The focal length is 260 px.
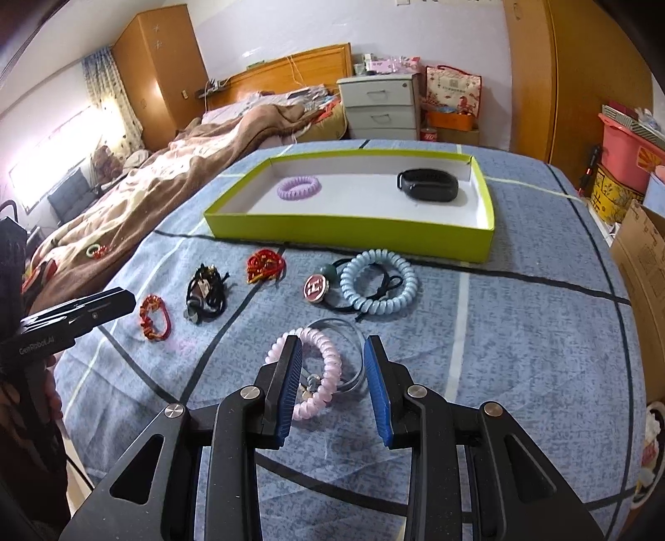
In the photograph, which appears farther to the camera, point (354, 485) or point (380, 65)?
point (380, 65)

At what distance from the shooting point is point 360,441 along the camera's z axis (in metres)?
0.110

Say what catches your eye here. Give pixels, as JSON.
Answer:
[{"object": "pink coil tie", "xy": [311, 370]}, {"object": "light blue coil tie", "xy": [378, 282]}]

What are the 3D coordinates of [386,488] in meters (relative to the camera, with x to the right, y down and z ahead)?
(0.026, 0.099, 0.090)

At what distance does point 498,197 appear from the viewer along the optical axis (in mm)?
226

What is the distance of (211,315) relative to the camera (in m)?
0.185

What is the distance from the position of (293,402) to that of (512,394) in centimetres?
11.8

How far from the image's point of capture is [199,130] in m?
1.479

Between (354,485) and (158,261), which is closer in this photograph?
(354,485)

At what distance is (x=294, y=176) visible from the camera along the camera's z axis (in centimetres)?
33.7

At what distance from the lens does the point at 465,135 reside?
118.7 cm

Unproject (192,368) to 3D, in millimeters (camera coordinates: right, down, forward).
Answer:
(-97, 62, 153)

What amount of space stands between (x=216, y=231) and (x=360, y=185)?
169 mm

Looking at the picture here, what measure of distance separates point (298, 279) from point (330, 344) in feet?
0.238

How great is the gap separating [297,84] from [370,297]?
1913mm

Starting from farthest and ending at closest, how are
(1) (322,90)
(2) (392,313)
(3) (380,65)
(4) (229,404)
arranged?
(1) (322,90)
(3) (380,65)
(2) (392,313)
(4) (229,404)

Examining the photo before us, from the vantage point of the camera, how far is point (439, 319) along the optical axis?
0.492 feet

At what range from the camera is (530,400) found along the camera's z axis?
9.8 centimetres
